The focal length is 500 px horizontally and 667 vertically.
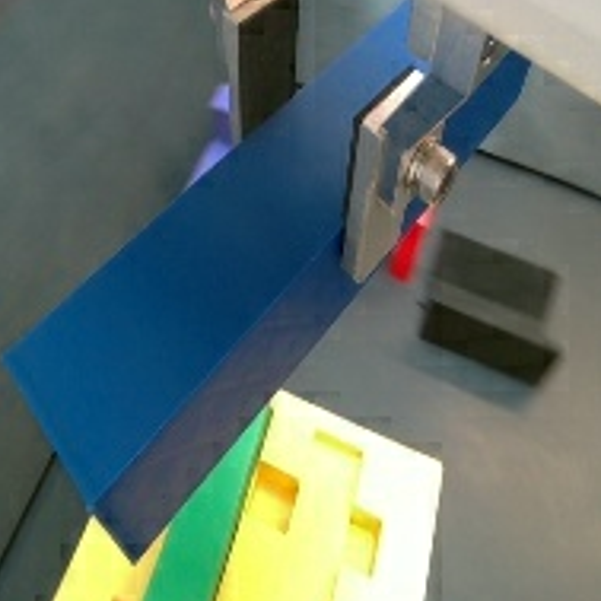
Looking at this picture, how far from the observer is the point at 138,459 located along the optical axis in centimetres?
11.1

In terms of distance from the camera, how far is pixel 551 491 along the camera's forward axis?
0.438 m

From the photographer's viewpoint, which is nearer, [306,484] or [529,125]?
[306,484]

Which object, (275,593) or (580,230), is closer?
(275,593)

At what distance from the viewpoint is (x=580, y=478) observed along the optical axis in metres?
0.446

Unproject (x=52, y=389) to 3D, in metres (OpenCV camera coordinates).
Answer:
(-0.059, 0.016, 0.115)

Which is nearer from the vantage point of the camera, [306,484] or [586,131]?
[306,484]

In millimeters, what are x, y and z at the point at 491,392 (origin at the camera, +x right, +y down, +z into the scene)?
(180, 65, 477)

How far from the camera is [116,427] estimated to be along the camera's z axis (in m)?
0.112

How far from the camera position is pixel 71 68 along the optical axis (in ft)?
1.467

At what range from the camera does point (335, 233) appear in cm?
14.4

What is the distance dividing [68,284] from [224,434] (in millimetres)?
344

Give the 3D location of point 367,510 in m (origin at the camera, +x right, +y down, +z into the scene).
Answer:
(0.048, 0.114, 0.363)

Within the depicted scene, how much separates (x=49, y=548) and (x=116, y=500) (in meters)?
0.331

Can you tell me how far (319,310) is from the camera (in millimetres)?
159

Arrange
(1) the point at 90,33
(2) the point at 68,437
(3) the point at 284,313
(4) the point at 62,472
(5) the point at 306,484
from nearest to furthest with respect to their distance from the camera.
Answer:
(2) the point at 68,437, (3) the point at 284,313, (5) the point at 306,484, (4) the point at 62,472, (1) the point at 90,33

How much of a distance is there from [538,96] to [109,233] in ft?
1.653

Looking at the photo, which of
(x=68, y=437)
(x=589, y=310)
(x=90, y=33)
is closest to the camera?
(x=68, y=437)

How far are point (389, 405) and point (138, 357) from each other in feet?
1.207

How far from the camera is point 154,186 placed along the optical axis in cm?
51.9

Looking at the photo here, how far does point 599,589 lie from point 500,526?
0.079 metres

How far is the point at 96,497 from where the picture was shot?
0.105 meters

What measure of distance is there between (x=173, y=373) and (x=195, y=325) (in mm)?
11
